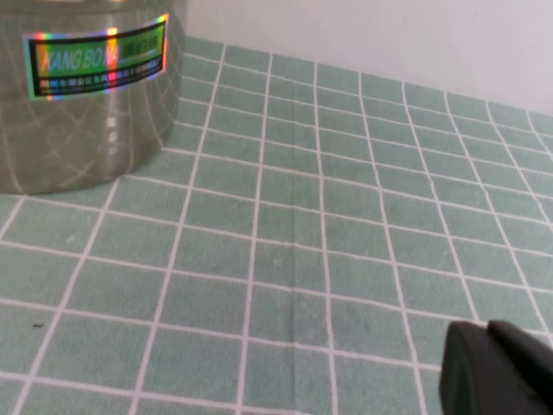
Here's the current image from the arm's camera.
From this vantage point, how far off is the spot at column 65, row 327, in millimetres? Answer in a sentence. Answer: From the viewpoint of this photo, the spot at column 65, row 327 is 262 millimetres away.
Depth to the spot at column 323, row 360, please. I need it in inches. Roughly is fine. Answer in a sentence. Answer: Seen from the camera, the spot at column 323, row 360 lies at a depth of 11 inches.
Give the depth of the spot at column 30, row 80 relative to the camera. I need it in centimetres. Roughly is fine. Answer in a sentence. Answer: Looking through the camera, the spot at column 30, row 80 is about 27 centimetres away.
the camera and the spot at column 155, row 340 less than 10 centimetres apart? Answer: No
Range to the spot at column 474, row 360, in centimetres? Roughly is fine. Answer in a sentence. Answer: The spot at column 474, row 360 appears at a camera distance of 10 centimetres.
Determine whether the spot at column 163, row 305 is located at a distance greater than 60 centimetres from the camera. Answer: No
